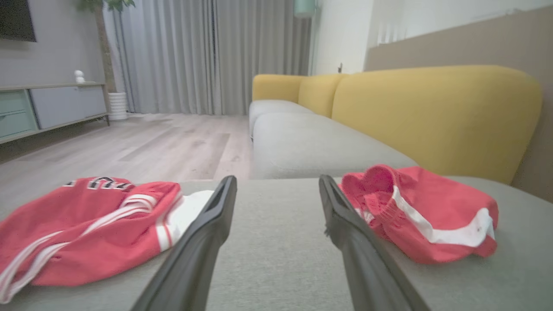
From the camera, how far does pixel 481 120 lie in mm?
617

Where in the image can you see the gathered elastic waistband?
(380,207)

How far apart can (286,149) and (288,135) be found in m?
0.17

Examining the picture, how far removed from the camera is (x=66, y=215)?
26.5 centimetres

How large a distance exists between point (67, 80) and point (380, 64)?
318.2 cm

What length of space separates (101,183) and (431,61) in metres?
1.48

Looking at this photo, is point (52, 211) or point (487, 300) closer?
point (487, 300)

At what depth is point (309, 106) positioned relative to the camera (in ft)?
7.38

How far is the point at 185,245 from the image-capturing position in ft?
0.22

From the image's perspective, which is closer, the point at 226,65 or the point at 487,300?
the point at 487,300

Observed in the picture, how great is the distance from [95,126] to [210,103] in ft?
5.42

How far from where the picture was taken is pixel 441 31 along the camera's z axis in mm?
1045

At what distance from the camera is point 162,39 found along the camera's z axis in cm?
315.8

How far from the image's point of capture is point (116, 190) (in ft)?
0.95

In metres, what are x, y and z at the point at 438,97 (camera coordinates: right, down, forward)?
(0.566, -0.237, 0.723)

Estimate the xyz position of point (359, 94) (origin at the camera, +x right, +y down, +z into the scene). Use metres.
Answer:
(0.497, -0.424, 1.270)

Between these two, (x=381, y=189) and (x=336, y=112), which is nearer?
(x=381, y=189)

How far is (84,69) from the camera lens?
247.0 centimetres
